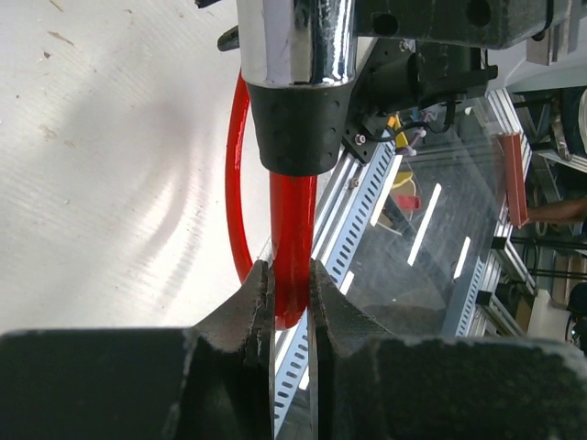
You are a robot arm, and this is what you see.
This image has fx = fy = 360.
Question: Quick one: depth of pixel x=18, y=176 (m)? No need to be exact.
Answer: 0.24

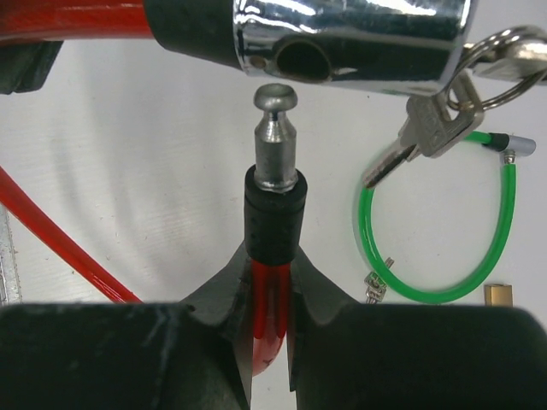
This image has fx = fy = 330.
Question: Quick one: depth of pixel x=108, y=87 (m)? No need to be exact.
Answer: 0.30

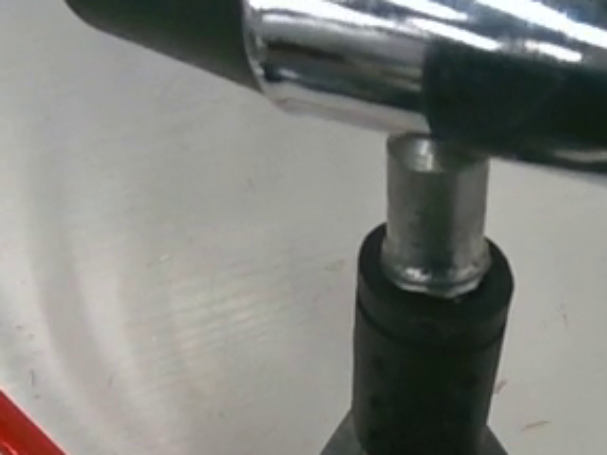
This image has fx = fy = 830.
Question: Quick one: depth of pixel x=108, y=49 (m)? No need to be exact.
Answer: 0.31

